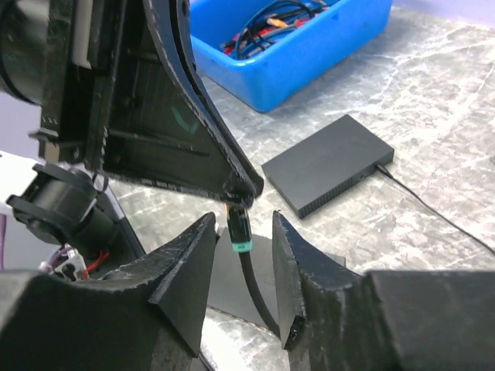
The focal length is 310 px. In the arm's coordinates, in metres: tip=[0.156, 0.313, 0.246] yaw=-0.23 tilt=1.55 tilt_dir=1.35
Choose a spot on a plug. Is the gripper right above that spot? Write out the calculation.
Plug: pixel (240, 228)
Going straight down, the gripper lands at: (310, 332)
Offset right in the image ≈ -0.010 m
Offset up in the image ≈ 0.012 m
Image right, in the arm's axes = (cos(yaw), sin(yaw)) = (cos(-0.23), sin(-0.23)) = (0.974, -0.228)
Image up, in the arm's axes = (-sin(yaw), cos(yaw)) = (0.228, 0.974)
Move = offset right × image right + offset up × image up = -0.010 × (0.974, -0.228) + 0.012 × (0.228, 0.974) = (-0.007, 0.014) m
Target = tip + move = (0.156, 0.313) + (-0.007, 0.014) = (0.149, 0.327) m
Distance to move = √((-0.007)² + 0.014²) = 0.016 m
Lined up (within 0.02 m)? 0.016 < 0.02, so yes
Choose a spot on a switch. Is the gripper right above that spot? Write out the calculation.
Switch: pixel (328, 162)
Going straight down, the gripper lands at: (310, 332)
Offset right in the image ≈ 0.050 m
Offset up in the image ≈ 0.209 m
Image right, in the arm's axes = (cos(yaw), sin(yaw)) = (cos(-0.23), sin(-0.23)) = (0.974, -0.228)
Image up, in the arm's axes = (-sin(yaw), cos(yaw)) = (0.228, 0.974)
Move = offset right × image right + offset up × image up = 0.050 × (0.974, -0.228) + 0.209 × (0.228, 0.974) = (0.096, 0.192) m
Target = tip + move = (0.156, 0.313) + (0.096, 0.192) = (0.252, 0.505) m
Distance to move = √(0.096² + 0.192²) = 0.215 m
Lined up (within 0.02 m)? 0.215 ≥ 0.02, so no
